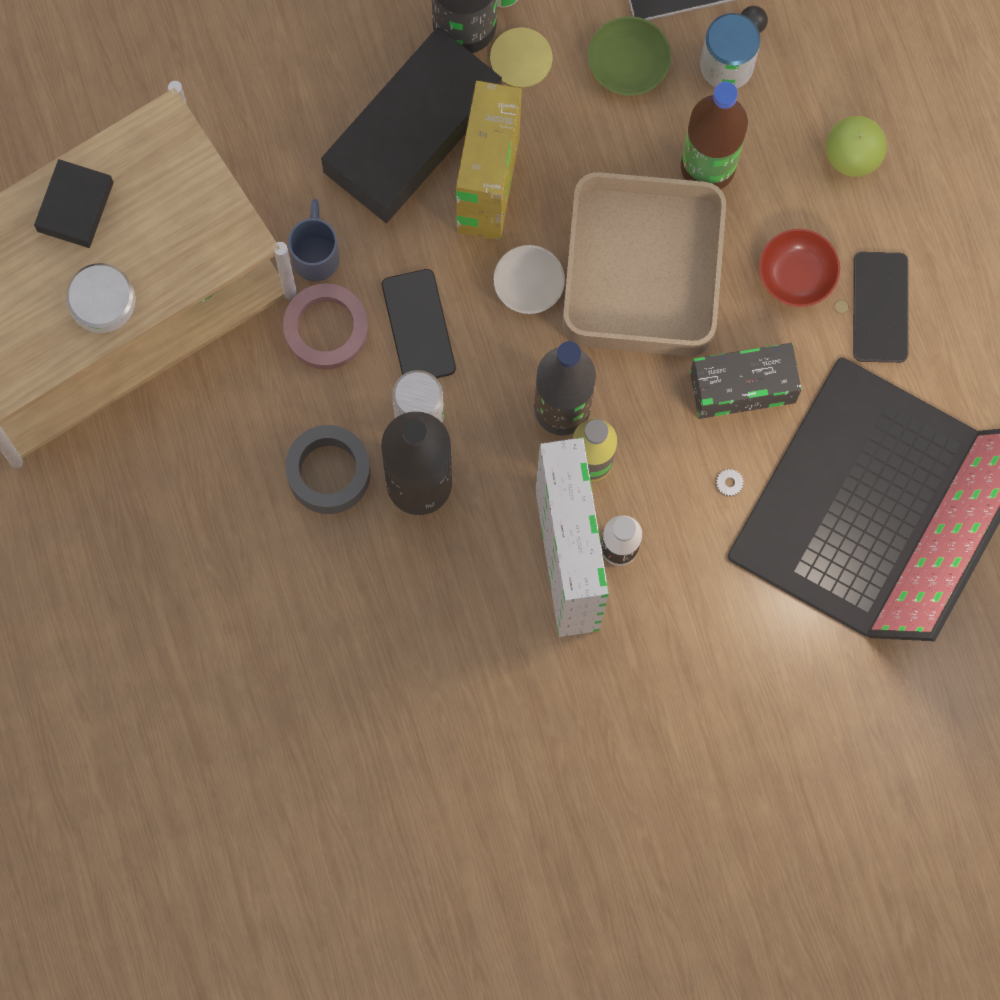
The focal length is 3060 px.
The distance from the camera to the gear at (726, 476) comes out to 4.09 m.
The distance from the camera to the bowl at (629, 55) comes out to 4.21 m.
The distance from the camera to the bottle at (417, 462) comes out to 3.83 m.
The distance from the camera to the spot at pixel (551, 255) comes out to 4.13 m.
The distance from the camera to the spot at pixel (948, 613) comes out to 3.87 m.
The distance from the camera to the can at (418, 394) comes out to 3.99 m.
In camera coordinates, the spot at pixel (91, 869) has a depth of 3.99 m.
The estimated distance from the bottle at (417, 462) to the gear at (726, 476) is 0.48 m.
